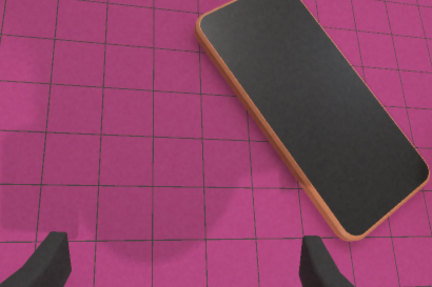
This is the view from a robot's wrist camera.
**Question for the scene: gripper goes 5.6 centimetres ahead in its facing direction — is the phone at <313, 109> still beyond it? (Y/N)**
Y

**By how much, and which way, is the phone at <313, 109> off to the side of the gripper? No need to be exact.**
The sideways correction needed to align the end effector with the phone at <313, 109> is 6 centimetres right.

